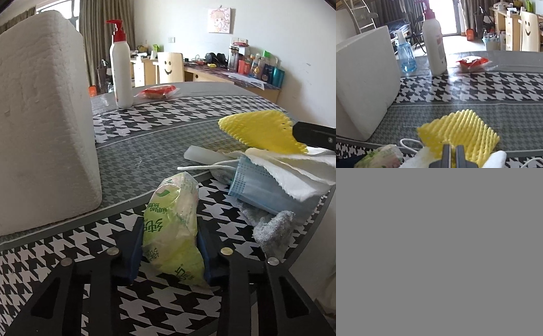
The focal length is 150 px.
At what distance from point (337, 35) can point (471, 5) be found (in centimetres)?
292.7

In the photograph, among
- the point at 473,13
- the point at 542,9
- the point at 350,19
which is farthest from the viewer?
the point at 473,13

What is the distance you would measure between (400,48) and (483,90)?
0.861 ft

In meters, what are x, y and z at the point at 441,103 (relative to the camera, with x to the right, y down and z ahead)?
(0.003, 0.038, 0.298)

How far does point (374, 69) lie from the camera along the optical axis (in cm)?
27.0

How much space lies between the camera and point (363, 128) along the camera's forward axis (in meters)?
0.233

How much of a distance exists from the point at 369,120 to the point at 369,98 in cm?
3.8

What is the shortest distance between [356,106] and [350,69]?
6.0cm

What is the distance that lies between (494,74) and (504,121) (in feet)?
0.522

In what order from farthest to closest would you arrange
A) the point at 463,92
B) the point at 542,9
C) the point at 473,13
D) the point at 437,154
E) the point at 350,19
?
the point at 473,13
the point at 350,19
the point at 542,9
the point at 463,92
the point at 437,154

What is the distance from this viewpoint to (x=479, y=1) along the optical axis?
3.153m

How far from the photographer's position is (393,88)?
0.333 metres

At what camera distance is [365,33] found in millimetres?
305

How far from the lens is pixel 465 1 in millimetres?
3200

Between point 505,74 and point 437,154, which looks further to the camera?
point 505,74

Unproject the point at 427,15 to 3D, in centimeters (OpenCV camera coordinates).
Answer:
(-3.2, -16.7, 34.5)

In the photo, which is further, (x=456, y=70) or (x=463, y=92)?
(x=456, y=70)

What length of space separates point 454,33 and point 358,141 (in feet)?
12.681

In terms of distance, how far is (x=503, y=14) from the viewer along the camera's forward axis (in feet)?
5.976

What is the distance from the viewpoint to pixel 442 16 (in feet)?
11.944

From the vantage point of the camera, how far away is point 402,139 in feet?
0.754

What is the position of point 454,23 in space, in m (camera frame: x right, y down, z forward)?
(0.341, -1.556, 3.696)

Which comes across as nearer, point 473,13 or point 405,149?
point 405,149
